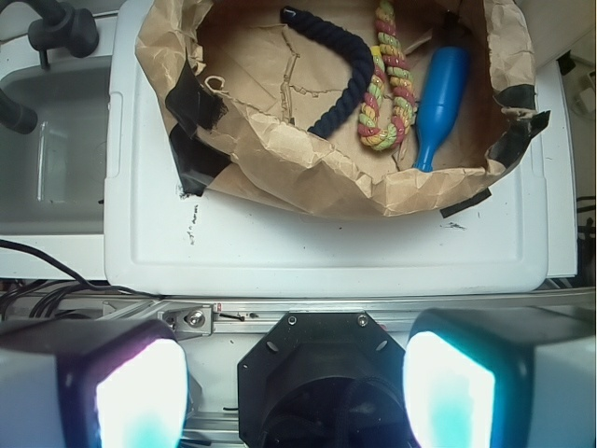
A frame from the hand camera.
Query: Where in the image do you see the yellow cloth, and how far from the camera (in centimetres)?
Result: Not found
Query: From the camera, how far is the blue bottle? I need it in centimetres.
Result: 25.1 centimetres
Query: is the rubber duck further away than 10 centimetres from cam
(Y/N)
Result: Not found
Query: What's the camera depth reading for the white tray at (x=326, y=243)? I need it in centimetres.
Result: 27.4 centimetres
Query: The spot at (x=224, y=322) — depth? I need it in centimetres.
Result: 27.3 centimetres
